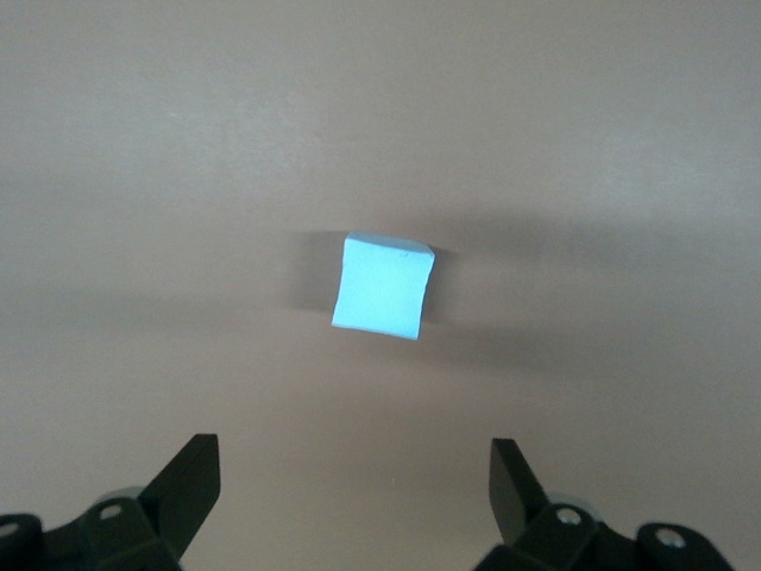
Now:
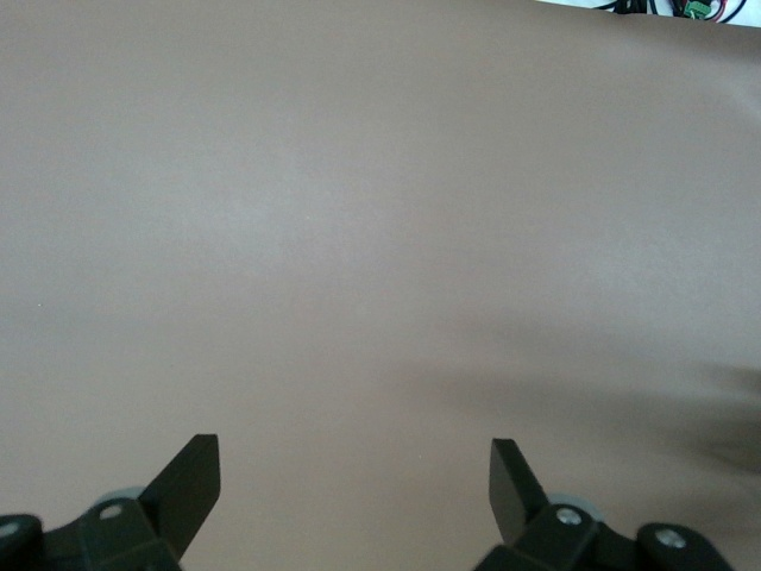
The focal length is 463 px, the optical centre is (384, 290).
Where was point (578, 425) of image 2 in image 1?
[631, 420]
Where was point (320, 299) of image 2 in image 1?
[213, 251]
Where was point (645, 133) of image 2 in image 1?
out of view
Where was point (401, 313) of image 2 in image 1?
hidden
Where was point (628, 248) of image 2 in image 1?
[727, 136]
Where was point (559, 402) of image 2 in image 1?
[603, 390]
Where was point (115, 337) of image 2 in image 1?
out of view
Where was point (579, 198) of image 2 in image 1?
[649, 48]
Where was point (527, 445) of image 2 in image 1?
[553, 454]
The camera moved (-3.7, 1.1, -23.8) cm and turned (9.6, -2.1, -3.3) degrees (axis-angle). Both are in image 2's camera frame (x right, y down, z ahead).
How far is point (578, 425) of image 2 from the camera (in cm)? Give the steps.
In image 1: (631, 420)
Lens distortion: small
With the camera's turn undone = (631, 420) rotated by (-9.6, 2.1, 3.3) degrees = (660, 529)
Disparity in y = 529 − 425 = 104 px
Pixels from centre = 529 − 290 = 239 px
Depth = (focal length × move down − pixels from centre × move ahead) ÷ disparity = (463 × 1.1 − 239 × (-23.8)) ÷ 104 = (509.3 − (-5688.2)) ÷ 104 = 6197.5 ÷ 104 = 59.6 cm
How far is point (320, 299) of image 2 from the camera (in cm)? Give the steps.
In image 1: (213, 251)
Lens distortion: small
With the camera's turn undone = (213, 251) rotated by (-9.6, 2.1, 3.3) degrees = (233, 320)
Disparity in x = 233 − 320 = -87 px
Pixels from centre = 233 − 384 = -151 px
Depth = (focal length × move right − pixels from centre × move ahead) ÷ disparity = (463 × (-3.7) − (-151) × (-23.8)) ÷ (-87) = (-1713.1 − 3593.8) ÷ (-87) = -5306.9 ÷ (-87) = 61.0 cm
